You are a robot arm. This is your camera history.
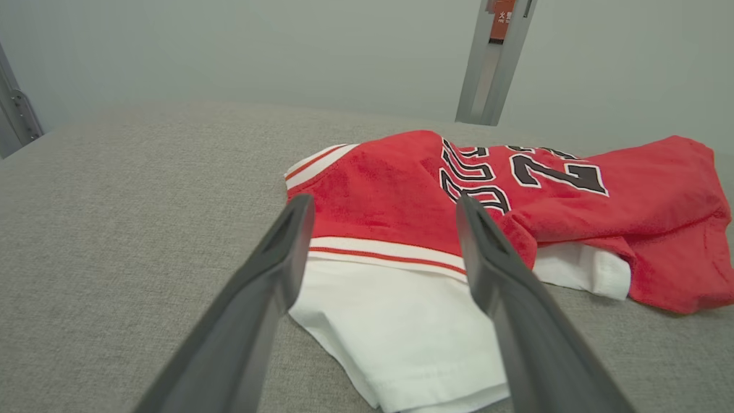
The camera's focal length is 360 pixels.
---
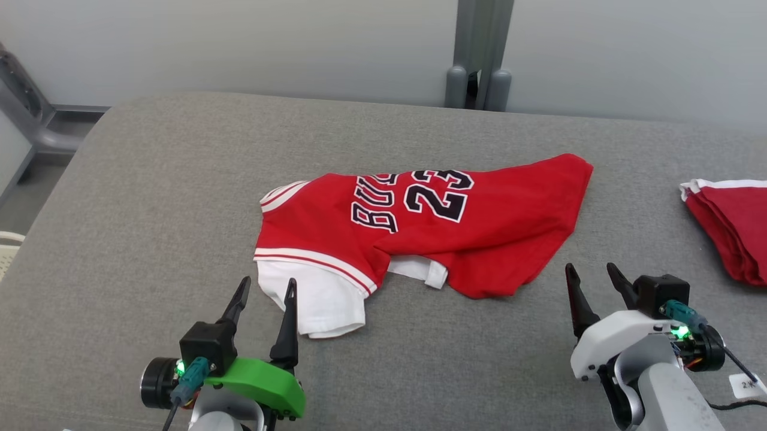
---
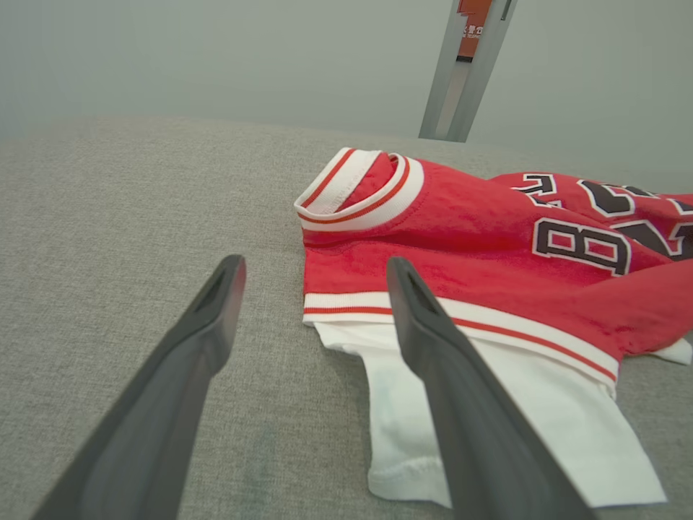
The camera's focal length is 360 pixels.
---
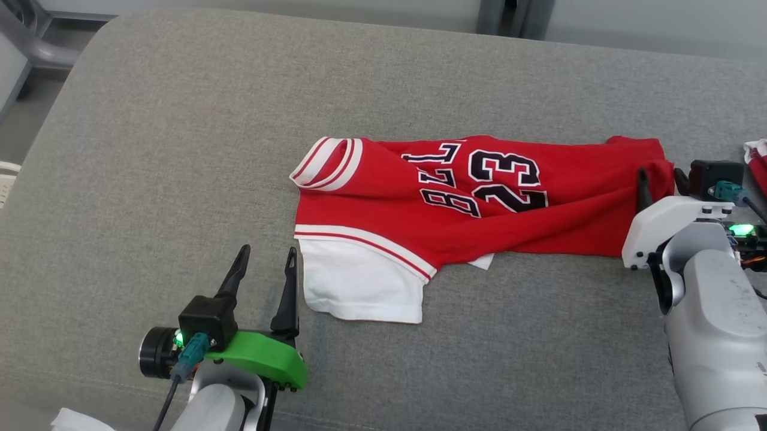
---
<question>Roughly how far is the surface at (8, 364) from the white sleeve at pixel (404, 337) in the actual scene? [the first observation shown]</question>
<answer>21.3 centimeters</answer>
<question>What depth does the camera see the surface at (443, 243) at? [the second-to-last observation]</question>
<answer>22.1 centimeters</answer>
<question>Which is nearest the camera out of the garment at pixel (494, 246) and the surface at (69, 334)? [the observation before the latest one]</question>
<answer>The surface at (69, 334)</answer>
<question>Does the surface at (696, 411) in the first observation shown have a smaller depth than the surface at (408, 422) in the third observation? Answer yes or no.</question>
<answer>No</answer>
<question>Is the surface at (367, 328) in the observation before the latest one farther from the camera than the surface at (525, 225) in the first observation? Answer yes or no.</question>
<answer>No</answer>
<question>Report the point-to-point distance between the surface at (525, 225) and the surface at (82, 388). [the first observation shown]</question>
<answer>26.2 centimeters</answer>
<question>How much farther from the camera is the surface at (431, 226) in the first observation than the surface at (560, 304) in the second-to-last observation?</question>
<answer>4.1 centimeters</answer>
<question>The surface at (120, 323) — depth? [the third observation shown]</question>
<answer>17.8 centimeters</answer>
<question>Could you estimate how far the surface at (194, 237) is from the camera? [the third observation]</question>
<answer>22.8 centimeters</answer>
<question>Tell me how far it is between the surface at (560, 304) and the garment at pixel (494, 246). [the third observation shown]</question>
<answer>4.8 centimeters</answer>
